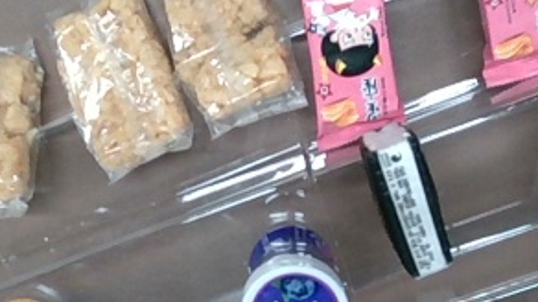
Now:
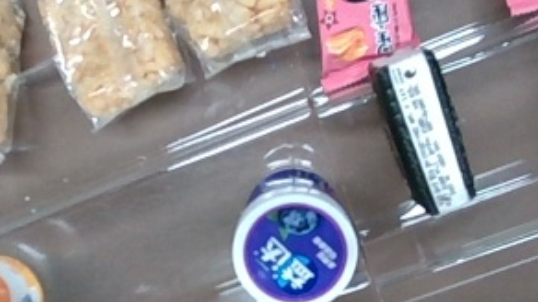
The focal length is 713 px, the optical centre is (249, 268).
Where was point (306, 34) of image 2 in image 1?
[303, 101]
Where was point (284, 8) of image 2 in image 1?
[284, 79]
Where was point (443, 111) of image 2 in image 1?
[424, 188]
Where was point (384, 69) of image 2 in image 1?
[373, 153]
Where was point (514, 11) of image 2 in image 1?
[490, 83]
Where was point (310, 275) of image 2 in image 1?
out of view
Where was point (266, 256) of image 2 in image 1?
out of view
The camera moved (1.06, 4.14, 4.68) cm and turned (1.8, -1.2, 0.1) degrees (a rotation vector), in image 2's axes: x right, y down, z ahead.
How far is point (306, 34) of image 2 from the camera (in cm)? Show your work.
In image 1: (303, 101)
Lens distortion: small
Without the rotation = (303, 101) rotated by (-1.8, 1.2, -0.1) degrees = (317, 124)
Disparity in y = 124 - 34 = 90 px
Pixels from centre = 124 - 268 = -144 px
Depth = (focal length * move down - pixels from centre * move ahead) / disparity = (713 * 4.14 - (-144) * 4.68) / 90 = (2951.82 - (-673.92)) / 90 = 3625.74 / 90 = 40.3 cm
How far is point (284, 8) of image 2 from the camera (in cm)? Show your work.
In image 1: (284, 79)
Lens distortion: small
Without the rotation = (284, 79) rotated by (-1.8, 1.2, -0.1) degrees = (298, 102)
Disparity in y = 102 - 8 = 94 px
Pixels from centre = 102 - 268 = -166 px
Depth = (focal length * move down - pixels from centre * move ahead) / disparity = (713 * 4.14 - (-166) * 4.68) / 94 = (2951.82 - (-776.88)) / 94 = 3728.7 / 94 = 39.7 cm
